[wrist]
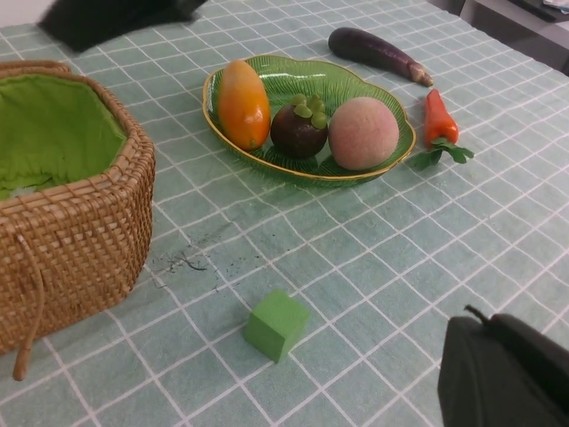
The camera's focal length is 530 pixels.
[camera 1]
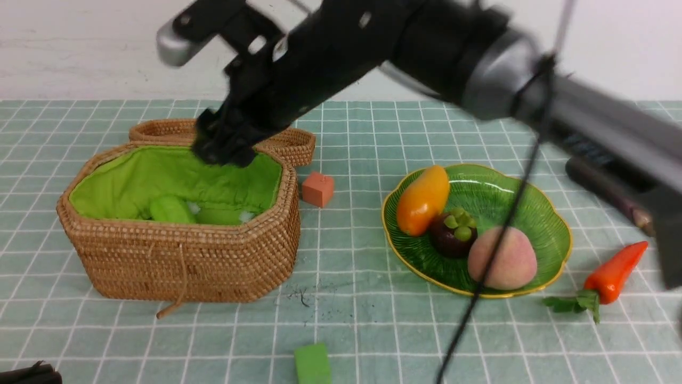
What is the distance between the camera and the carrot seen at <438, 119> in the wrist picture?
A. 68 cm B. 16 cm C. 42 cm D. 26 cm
A
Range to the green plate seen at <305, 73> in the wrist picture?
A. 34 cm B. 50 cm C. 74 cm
C
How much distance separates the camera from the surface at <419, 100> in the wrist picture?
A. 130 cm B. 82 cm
B
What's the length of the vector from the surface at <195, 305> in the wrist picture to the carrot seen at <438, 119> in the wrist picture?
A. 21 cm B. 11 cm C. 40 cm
C
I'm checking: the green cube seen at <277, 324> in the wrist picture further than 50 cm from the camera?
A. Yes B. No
B
